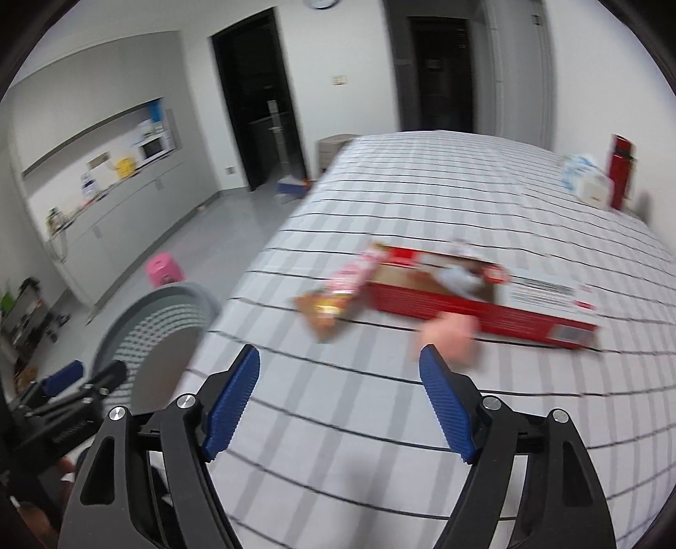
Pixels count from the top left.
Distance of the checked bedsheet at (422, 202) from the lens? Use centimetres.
37.4cm
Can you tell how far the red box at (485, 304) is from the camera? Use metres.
0.173m
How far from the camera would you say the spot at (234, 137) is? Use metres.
2.277m
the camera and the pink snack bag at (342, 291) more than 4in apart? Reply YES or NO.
YES
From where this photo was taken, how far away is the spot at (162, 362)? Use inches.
15.4in
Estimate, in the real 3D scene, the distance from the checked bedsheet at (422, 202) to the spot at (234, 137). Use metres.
2.719m
